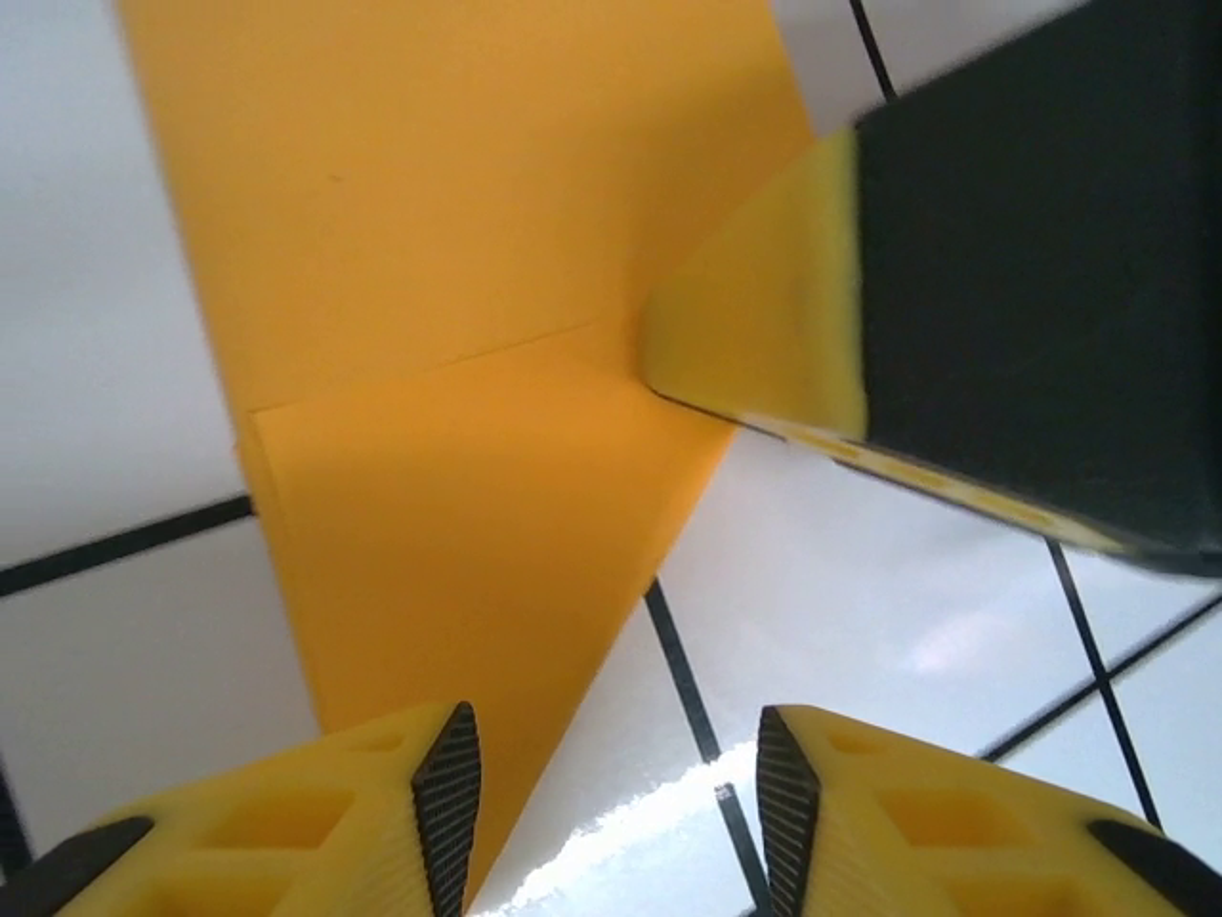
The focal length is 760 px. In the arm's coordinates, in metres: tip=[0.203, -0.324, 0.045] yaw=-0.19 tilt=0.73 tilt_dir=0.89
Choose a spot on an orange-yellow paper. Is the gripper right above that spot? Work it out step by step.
Orange-yellow paper: at (440, 199)
Going straight down, the gripper lands at: (531, 698)
Gap right in the picture: about -0.019 m
Gap up in the picture: about 0.087 m
Picture right, in the arm's axes = (cos(yaw), sin(yaw)) = (cos(-0.19), sin(-0.19)) = (0.982, -0.189)
Picture up, in the arm's axes = (-sin(yaw), cos(yaw)) = (0.189, 0.982)
Move = gap right * picture right + gap up * picture up = -0.019 * (0.982, -0.189) + 0.087 * (0.189, 0.982) = (-0.002, 0.089) m
Goal = tip + move = (0.203, -0.324) + (-0.002, 0.089) = (0.201, -0.235) m
Distance to move = sqrt((-0.002)^2 + 0.089^2) = 0.089 m
Lined up (within 0.02 m)? 0.089 >= 0.02, so no
